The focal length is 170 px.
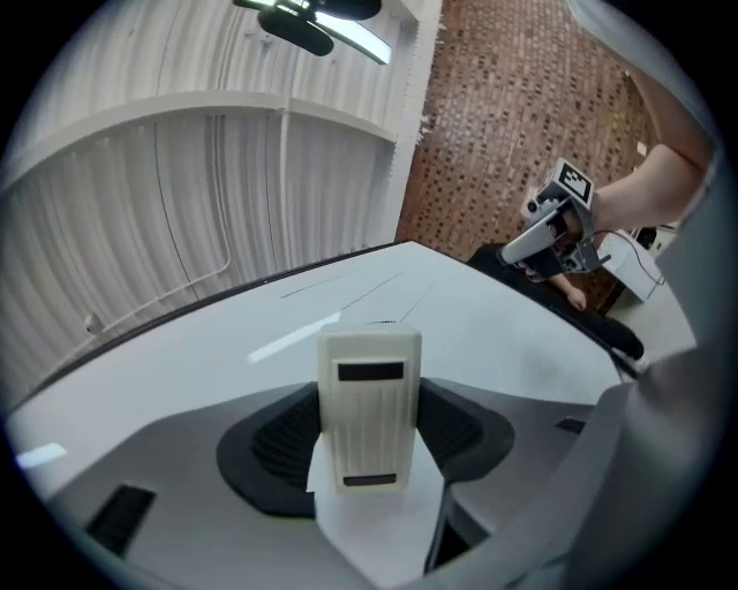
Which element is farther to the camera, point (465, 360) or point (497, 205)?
point (497, 205)

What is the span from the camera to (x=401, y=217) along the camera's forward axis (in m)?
2.048

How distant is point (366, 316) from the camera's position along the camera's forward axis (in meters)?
0.276

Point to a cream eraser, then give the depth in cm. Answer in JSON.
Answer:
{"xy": [369, 398], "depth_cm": 9.6}

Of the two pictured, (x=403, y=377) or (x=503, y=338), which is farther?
(x=503, y=338)

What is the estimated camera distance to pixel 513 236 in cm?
137.2

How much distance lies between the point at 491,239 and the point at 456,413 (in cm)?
197.5

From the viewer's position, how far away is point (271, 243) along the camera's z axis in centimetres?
145.9

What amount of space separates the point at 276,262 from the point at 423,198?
5.639 ft

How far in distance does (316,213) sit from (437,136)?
1.518 metres

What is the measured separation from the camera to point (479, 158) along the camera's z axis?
4.123 ft

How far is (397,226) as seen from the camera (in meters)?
2.136

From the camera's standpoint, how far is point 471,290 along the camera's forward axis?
428 mm

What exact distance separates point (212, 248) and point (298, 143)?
1083 mm

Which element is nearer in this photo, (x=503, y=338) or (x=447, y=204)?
(x=503, y=338)

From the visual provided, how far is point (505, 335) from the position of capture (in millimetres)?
300

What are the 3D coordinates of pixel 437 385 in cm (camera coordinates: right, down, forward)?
(4.0, 5.5, 9.2)

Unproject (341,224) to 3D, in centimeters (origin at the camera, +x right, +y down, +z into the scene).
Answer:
(-33.4, -83.8, 204.3)
